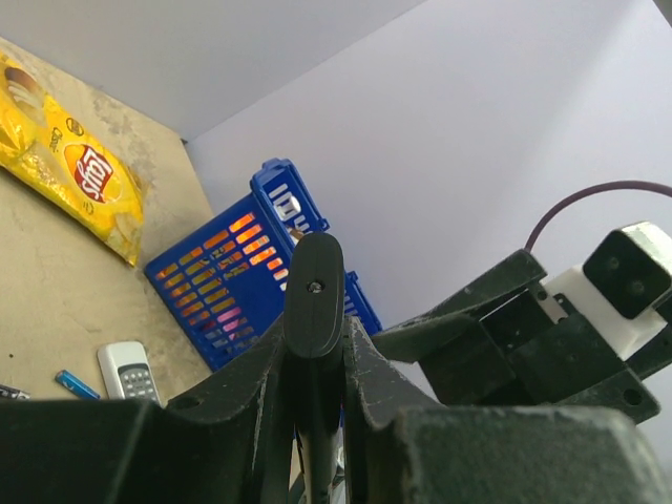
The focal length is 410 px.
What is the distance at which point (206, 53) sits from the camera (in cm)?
69.8

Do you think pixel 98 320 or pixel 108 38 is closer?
pixel 98 320

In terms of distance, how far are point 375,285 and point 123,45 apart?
591 mm

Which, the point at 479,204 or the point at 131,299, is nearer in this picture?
the point at 131,299

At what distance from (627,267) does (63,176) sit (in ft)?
1.720

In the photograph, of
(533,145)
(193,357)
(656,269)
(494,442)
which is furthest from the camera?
(533,145)

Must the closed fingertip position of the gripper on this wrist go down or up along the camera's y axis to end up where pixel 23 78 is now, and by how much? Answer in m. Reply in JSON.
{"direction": "up", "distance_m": 0.225}

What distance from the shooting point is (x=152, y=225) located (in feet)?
2.032

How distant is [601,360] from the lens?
21.7cm

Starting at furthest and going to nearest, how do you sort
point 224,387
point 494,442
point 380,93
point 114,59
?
point 380,93 > point 114,59 > point 224,387 > point 494,442

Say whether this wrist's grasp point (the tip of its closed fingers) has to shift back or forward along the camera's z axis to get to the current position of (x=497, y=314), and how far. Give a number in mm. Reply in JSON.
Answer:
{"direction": "forward", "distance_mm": 112}

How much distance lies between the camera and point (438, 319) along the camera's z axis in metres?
0.230

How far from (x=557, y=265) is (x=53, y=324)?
789 millimetres

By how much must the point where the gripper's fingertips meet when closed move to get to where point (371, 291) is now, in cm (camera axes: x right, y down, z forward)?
(6.6, 4.9, 69.2)

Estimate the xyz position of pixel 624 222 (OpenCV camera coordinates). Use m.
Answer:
(0.525, -0.062, 0.755)

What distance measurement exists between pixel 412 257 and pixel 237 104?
49.5 cm

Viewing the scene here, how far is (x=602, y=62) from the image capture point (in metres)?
0.773

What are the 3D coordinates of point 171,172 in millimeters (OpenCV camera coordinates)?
(-320, -154, 761)

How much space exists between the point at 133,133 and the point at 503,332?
0.679 meters

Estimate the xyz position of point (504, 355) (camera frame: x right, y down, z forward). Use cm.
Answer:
(9.8, 6.1, 24.6)

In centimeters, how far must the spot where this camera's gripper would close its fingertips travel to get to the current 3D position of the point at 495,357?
14.5

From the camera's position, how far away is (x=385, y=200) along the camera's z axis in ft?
2.758

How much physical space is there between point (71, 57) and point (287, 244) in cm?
42.7

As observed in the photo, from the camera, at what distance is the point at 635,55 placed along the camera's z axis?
763 millimetres

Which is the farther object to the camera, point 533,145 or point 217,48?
point 533,145

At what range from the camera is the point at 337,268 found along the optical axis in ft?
0.351

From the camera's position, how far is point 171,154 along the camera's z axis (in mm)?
795
